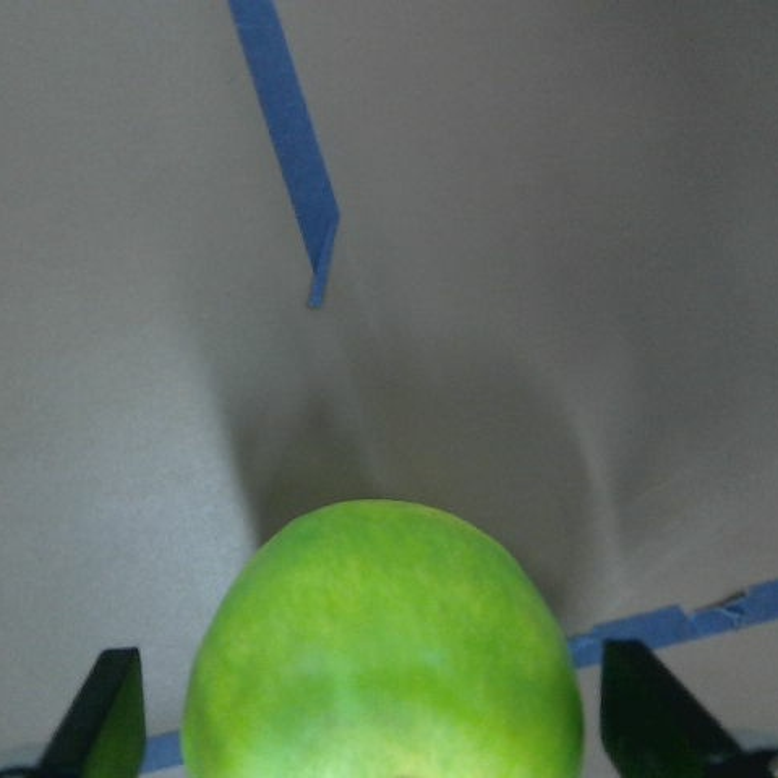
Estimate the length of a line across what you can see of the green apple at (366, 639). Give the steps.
True size ≈ 6.6 cm
Edge pixels: (205, 639), (563, 639)
Apparent size = 563 - 205 = 358 px
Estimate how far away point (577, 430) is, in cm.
17.6
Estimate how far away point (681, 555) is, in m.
0.178
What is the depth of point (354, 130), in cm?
17.2
